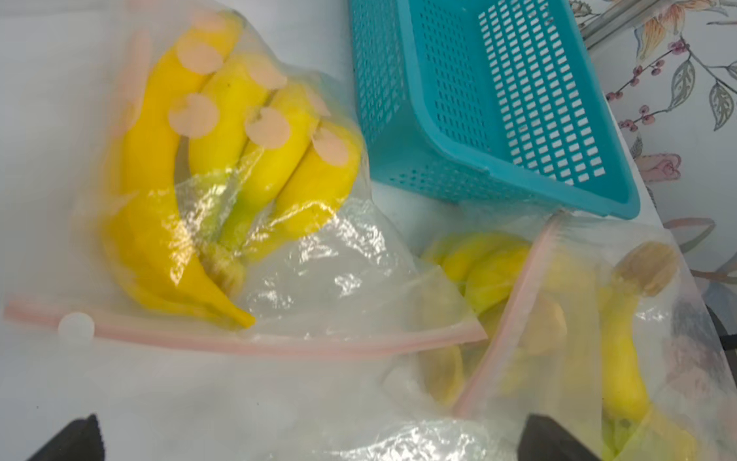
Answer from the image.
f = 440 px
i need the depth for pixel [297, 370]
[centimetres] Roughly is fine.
Approx. 28 centimetres

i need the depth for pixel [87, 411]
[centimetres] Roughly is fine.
Approx. 21 centimetres

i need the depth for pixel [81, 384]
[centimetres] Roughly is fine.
Approx. 21 centimetres

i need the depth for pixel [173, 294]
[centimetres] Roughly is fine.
Approx. 20 centimetres

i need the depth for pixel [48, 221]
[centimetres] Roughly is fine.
Approx. 22 centimetres

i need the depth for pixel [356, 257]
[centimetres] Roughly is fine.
Approx. 26 centimetres

